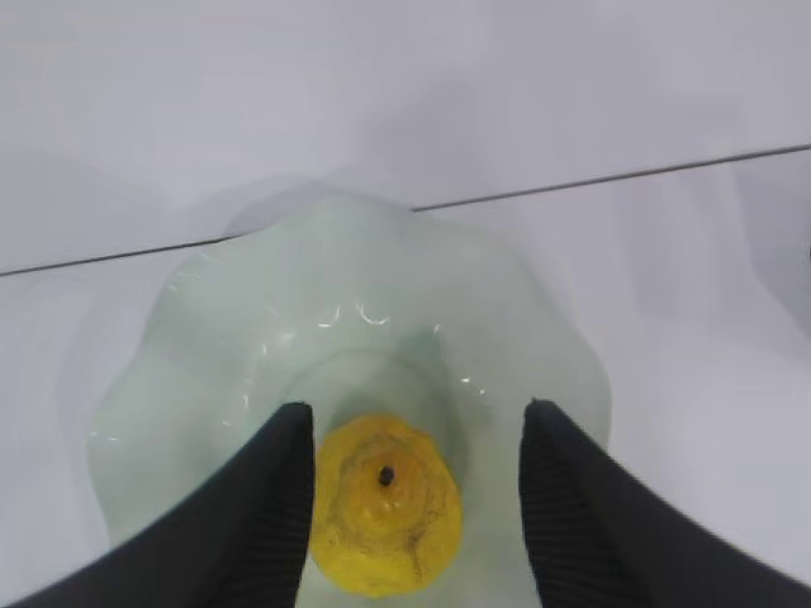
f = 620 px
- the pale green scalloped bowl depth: 12.3 inches
